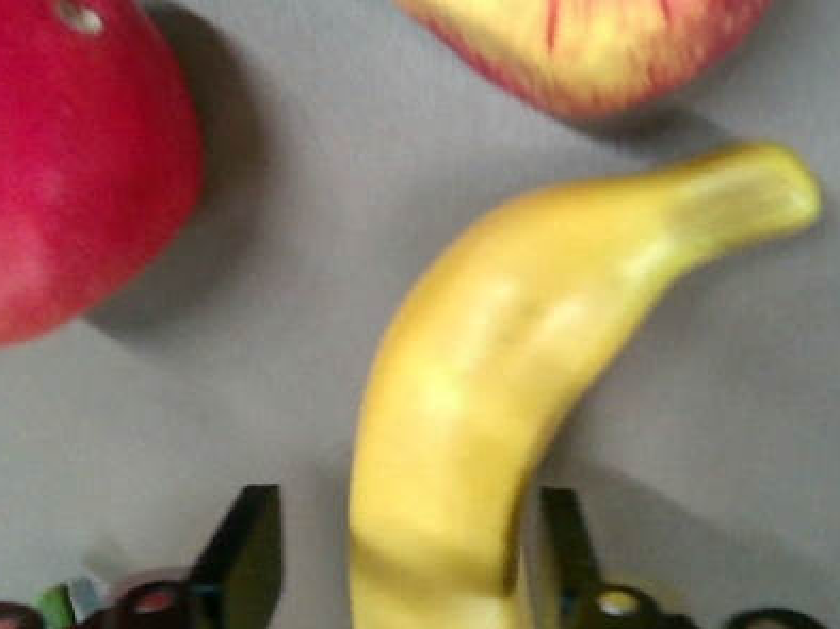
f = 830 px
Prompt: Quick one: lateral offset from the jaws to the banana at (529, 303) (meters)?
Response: right by 0.023

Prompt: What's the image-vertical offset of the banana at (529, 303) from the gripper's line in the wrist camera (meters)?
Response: up by 0.054

